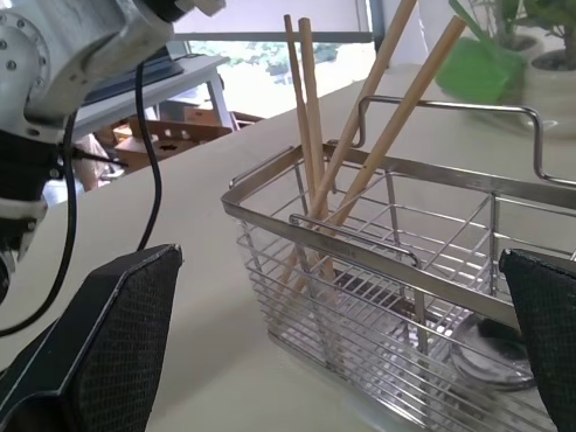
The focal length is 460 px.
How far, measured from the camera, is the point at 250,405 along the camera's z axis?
31.8 cm

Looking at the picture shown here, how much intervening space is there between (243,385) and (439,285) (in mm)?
197

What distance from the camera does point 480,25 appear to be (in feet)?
1.866

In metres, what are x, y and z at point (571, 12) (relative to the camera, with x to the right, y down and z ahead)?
(0.308, -0.221, 0.517)

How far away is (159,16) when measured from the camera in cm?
24.8

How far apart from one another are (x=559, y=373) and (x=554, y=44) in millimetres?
573

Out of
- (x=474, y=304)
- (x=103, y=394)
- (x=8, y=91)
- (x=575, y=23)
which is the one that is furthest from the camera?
(x=575, y=23)

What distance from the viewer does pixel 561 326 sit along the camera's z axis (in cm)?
8.1

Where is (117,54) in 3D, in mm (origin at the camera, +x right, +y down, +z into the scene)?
(-94, -89, 253)

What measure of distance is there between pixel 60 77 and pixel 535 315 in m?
0.254

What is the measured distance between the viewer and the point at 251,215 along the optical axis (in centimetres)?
26.4

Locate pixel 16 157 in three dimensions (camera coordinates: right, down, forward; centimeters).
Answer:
(-15.8, -3.4, 26.3)

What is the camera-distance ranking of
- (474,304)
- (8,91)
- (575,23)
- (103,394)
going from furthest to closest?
1. (575,23)
2. (8,91)
3. (474,304)
4. (103,394)

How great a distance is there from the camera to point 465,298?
183mm

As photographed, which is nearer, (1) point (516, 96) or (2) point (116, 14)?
(2) point (116, 14)

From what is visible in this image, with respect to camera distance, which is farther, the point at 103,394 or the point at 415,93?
the point at 415,93

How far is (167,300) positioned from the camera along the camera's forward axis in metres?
0.093

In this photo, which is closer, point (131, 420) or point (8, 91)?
point (131, 420)

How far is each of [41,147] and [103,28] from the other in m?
0.081

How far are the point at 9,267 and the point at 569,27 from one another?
59.6 cm

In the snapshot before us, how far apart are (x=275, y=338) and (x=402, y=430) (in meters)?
0.123

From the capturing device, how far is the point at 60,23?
242mm

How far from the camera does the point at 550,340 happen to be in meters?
0.084
